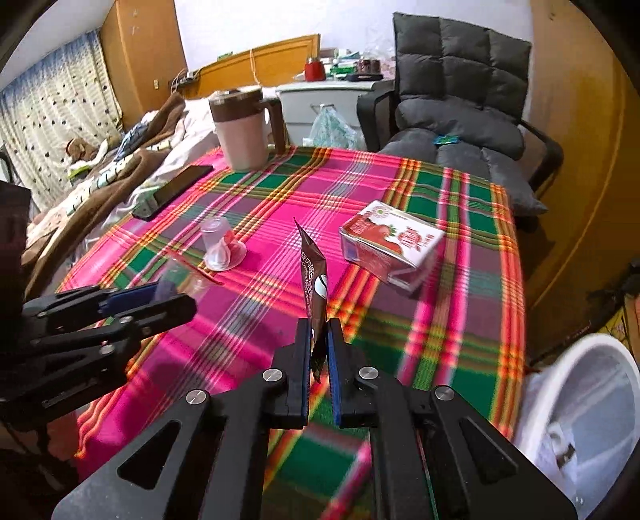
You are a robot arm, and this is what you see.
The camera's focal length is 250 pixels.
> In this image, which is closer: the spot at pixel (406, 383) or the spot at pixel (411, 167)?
the spot at pixel (406, 383)
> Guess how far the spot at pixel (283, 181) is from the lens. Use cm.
roughly 26.0 cm
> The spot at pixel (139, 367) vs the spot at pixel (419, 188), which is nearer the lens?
the spot at pixel (139, 367)
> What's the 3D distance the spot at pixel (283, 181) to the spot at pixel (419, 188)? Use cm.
roughly 14.7 cm
